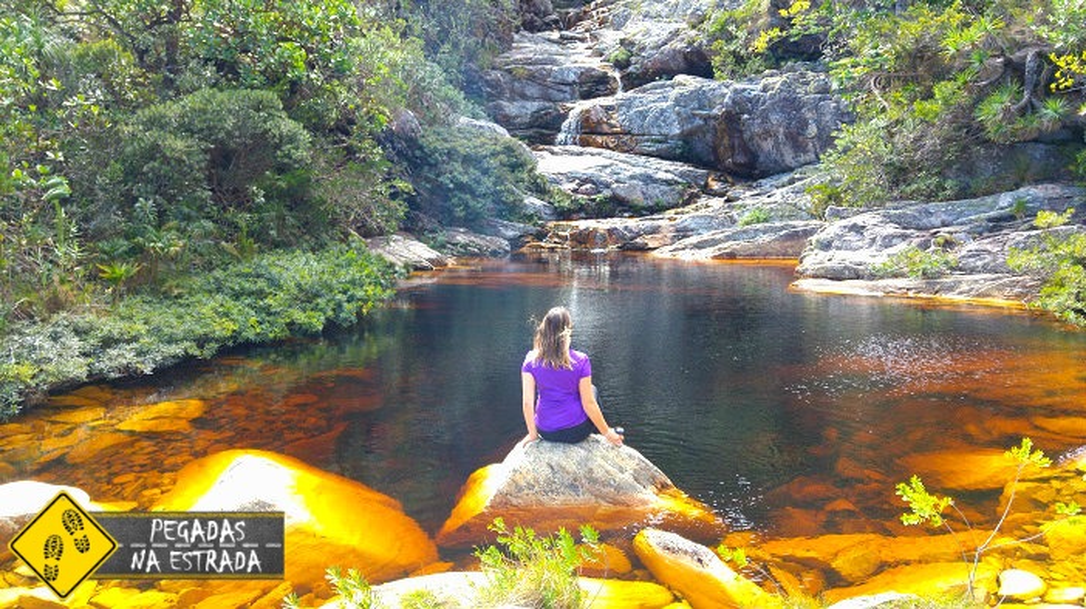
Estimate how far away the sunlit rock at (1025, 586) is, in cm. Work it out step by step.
Edge pixels: (998, 582), (1046, 587)
Actual size ≈ 29.2 cm
Size in the image = √((1046 − 998)² + (587 − 582)²) = 48 px
Focal length ≈ 680 px
Distance = focal length × actual size ÷ size in the image = 680 × 29.2 ÷ 48 = 413.7 cm
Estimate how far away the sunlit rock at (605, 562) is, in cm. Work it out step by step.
Edge pixels: (579, 568), (632, 568)
Actual size ≈ 37.8 cm
Size in the image = 632 − 579 = 53 px
Distance = focal length × actual size ÷ size in the image = 680 × 37.8 ÷ 53 = 485.0 cm
